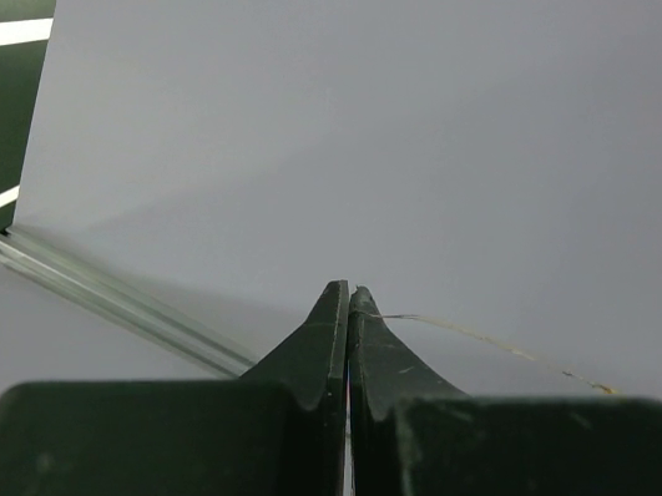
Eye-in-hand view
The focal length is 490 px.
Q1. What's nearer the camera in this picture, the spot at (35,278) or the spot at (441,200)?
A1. The spot at (441,200).

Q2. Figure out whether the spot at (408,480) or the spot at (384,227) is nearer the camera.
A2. The spot at (408,480).

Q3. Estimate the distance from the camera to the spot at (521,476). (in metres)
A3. 0.030 metres.

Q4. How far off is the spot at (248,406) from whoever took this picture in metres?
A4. 0.033 metres.

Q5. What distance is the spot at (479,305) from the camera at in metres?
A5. 0.496 metres.

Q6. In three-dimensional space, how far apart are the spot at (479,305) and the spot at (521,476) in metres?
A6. 0.489 metres.

